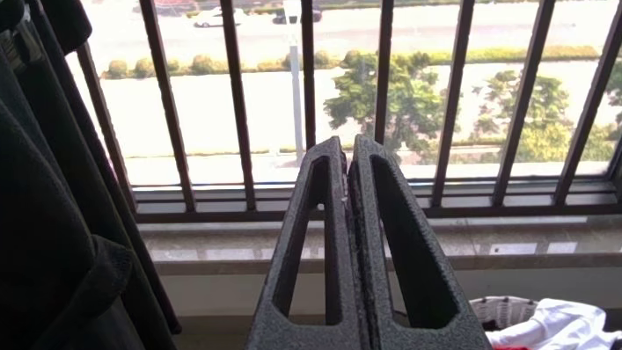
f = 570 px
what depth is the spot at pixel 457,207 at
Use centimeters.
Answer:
116.6 centimeters.
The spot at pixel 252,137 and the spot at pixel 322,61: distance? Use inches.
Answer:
8.4 inches.
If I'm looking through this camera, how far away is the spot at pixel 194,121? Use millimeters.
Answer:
1077 millimeters.
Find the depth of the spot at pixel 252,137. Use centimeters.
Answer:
110.3 centimeters.
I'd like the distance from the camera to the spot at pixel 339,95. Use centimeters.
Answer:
103.7 centimeters.
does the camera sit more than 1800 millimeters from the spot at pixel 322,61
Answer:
No.
